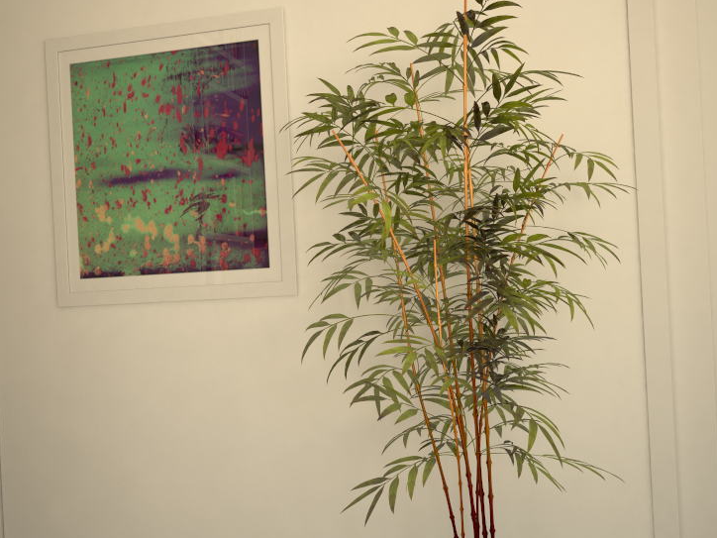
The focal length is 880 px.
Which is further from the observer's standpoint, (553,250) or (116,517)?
(116,517)

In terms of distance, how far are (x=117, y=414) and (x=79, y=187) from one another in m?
0.75

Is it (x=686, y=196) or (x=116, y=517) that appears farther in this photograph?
(x=116, y=517)

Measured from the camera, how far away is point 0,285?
9.55 feet

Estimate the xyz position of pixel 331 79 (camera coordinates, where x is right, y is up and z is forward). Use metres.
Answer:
(-0.08, 0.57, 2.65)

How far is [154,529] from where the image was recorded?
277cm

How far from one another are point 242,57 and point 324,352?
3.46ft

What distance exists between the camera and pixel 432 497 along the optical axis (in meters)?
2.57

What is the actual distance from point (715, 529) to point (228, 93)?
1888 mm

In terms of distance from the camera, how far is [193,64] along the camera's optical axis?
274cm

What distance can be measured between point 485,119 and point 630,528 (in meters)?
1.19

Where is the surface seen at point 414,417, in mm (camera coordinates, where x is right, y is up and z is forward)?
(164, -438, 2583)

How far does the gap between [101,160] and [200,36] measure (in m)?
0.51

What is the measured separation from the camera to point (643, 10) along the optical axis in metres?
2.44

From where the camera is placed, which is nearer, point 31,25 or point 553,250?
point 553,250

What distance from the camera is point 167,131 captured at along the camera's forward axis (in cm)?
276

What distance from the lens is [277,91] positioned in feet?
8.78

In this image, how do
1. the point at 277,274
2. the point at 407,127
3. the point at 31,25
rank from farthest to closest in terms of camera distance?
1. the point at 31,25
2. the point at 277,274
3. the point at 407,127

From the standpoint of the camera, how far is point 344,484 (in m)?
2.63

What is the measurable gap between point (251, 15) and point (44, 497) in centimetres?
170

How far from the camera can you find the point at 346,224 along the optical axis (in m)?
2.64

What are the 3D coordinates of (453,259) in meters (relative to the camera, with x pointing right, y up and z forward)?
(0.22, 0.02, 2.08)

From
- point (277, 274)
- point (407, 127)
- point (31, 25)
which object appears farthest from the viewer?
point (31, 25)
